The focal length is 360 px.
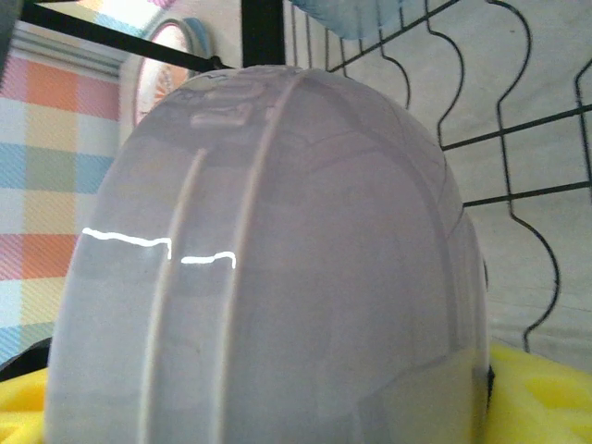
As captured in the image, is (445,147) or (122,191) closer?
(122,191)

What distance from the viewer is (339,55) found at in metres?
0.32

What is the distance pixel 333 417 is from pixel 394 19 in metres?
0.31

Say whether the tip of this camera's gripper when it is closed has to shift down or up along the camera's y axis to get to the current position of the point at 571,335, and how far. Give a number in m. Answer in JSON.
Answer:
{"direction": "down", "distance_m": 0.026}

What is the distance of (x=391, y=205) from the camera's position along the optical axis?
64 millimetres

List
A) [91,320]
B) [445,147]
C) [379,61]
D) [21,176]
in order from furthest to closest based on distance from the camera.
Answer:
[21,176]
[379,61]
[445,147]
[91,320]

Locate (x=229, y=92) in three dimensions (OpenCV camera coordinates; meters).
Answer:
(-0.012, -0.025, 0.069)

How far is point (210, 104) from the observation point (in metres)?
0.07

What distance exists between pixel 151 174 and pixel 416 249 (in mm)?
48

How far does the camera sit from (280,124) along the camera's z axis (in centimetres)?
6.2

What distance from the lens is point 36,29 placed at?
0.70 m

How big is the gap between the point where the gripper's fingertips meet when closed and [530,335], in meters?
0.18

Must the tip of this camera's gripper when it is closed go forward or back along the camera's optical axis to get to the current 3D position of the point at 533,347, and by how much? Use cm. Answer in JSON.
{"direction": "forward", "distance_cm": 11.4}

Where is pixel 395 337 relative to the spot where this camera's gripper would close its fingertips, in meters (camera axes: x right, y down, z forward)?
(0.015, -0.017, -0.036)

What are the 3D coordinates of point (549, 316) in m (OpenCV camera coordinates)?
(0.145, 0.052, 0.202)

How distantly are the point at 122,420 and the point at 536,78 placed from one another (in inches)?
10.07

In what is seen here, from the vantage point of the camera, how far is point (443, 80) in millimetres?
251

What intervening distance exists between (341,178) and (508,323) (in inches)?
8.26

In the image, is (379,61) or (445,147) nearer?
(445,147)

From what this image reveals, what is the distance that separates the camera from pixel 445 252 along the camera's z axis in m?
0.07

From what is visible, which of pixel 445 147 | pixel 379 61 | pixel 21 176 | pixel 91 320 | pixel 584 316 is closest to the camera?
pixel 91 320

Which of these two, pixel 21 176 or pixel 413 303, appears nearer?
pixel 413 303

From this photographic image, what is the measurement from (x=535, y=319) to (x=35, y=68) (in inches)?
36.23

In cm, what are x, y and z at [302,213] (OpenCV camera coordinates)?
(0.2, -0.2, 5.7)

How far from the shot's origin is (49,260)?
28.51 inches

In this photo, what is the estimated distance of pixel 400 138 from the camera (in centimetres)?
7.3

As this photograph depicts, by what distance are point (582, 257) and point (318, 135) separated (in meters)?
0.20
